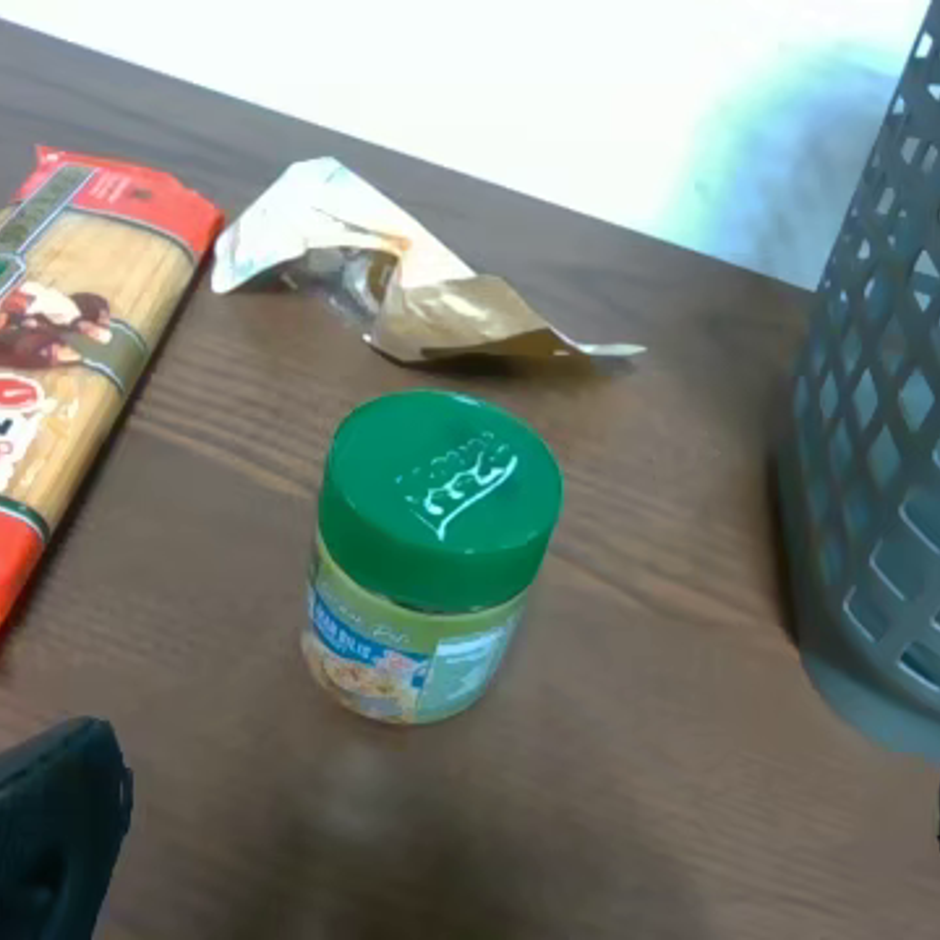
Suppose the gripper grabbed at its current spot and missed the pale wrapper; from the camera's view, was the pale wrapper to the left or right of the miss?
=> Left.
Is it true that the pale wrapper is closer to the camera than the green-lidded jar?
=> No.
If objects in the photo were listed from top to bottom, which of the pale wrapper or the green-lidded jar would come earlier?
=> The pale wrapper.
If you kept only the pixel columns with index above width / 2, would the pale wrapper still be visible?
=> No.
